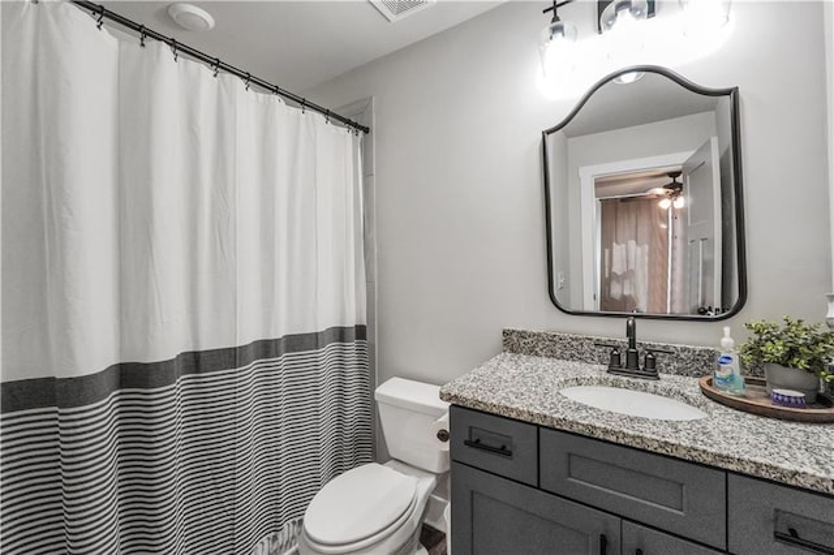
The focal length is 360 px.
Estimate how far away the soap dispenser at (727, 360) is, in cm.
101.2
